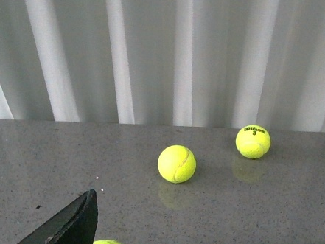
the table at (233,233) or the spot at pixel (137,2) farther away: The spot at pixel (137,2).
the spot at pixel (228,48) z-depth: 61.4 cm.
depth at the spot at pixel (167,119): 70.6 cm.
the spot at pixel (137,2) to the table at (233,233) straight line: 44.6 cm.
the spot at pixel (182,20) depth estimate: 58.6 cm.
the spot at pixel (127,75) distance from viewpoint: 64.1 cm.
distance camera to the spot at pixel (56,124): 70.3 cm.
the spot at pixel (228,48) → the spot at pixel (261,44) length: 6.8 cm.
